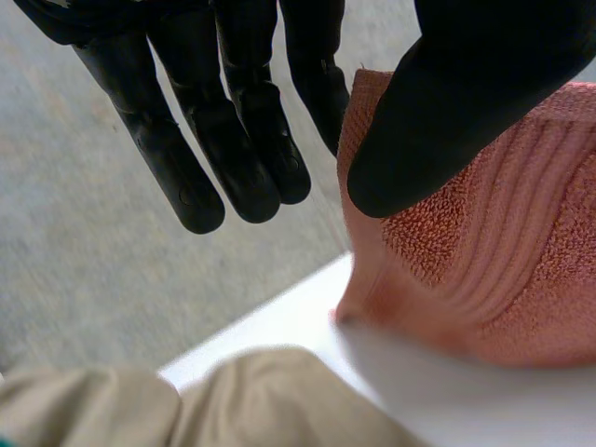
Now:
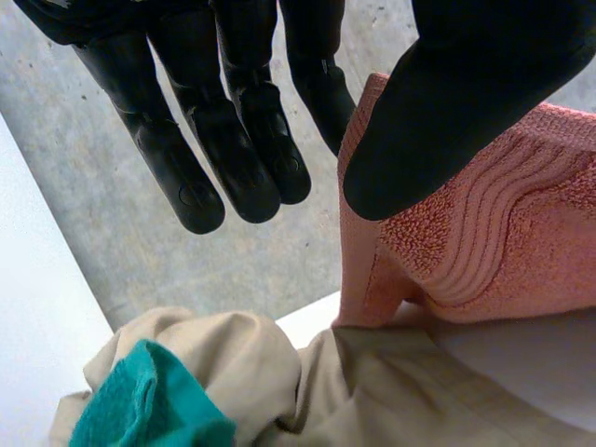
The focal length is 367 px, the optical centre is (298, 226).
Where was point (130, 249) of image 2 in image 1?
[25, 292]
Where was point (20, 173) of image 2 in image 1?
out of view
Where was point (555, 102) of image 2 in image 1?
hidden
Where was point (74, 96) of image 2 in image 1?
out of view
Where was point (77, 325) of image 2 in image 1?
out of view
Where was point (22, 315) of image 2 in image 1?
out of view
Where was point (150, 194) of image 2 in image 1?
[42, 230]
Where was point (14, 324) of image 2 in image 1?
out of view
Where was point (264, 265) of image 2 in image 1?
[178, 291]
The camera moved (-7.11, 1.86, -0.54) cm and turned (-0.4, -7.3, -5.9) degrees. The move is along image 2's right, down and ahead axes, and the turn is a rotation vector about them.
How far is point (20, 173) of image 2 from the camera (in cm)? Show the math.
Match in image 1: out of view, so can't triangulate
Depth ~ 54.6 cm
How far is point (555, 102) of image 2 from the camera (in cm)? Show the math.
Match in image 1: hidden, so can't triangulate
Depth ~ 68.8 cm
